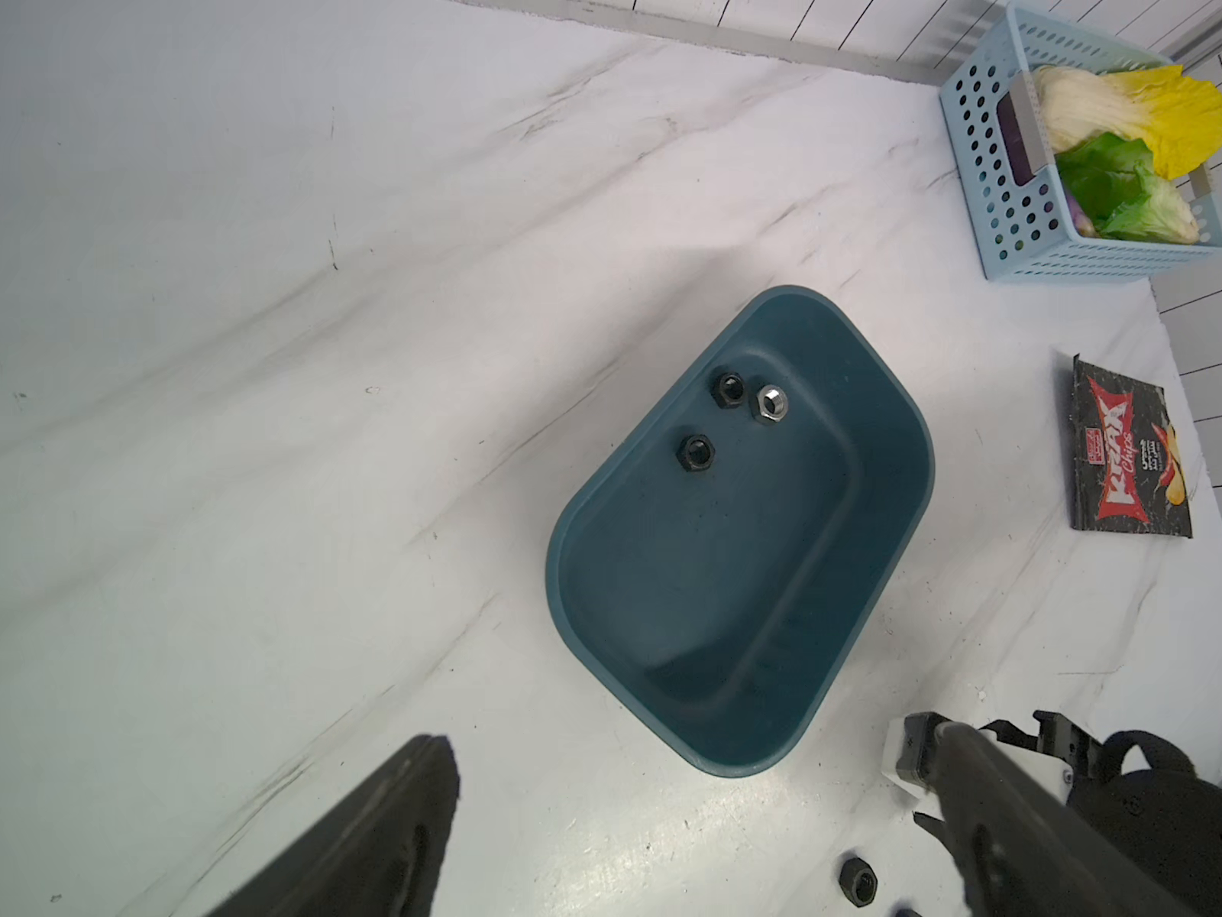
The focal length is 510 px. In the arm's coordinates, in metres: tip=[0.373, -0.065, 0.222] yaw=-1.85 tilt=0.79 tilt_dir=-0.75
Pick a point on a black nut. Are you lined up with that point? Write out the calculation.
Black nut: at (857, 876)
Where the gripper would land, going straight down: (521, 642)
Gap right in the image ≈ 0.212 m
Gap up in the image ≈ -0.140 m
Image right, in the arm's axes = (cos(yaw), sin(yaw)) = (cos(-1.85), sin(-1.85)) = (-0.276, -0.961)
Image up, in the arm's axes = (-sin(yaw), cos(yaw)) = (0.961, -0.276)
Move = gap right × image right + gap up × image up = 0.212 × (-0.276, -0.961) + (-0.140) × (0.961, -0.276) = (-0.193, -0.165) m
Target = tip + move = (0.373, -0.065) + (-0.193, -0.165) = (0.180, -0.230) m
Length of the move = √((-0.193)² + (-0.165)²) = 0.254 m
Lined up (within 0.02 m)? 0.254 ≥ 0.02, so no
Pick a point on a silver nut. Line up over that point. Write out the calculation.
Silver nut: at (771, 403)
Where the gripper would land, going straight down: (521, 642)
Gap right in the image ≈ 0.158 m
Gap up in the image ≈ 0.146 m
Image right, in the arm's axes = (cos(yaw), sin(yaw)) = (cos(-1.85), sin(-1.85)) = (-0.276, -0.961)
Image up, in the arm's axes = (-sin(yaw), cos(yaw)) = (0.961, -0.276)
Move = gap right × image right + gap up × image up = 0.158 × (-0.276, -0.961) + 0.146 × (0.961, -0.276) = (0.097, -0.192) m
Target = tip + move = (0.373, -0.065) + (0.097, -0.192) = (0.470, -0.257) m
Length of the move = √(0.097² + (-0.192)²) = 0.215 m
Lined up before moving (within 0.02 m)? 0.215 ≥ 0.02, so no
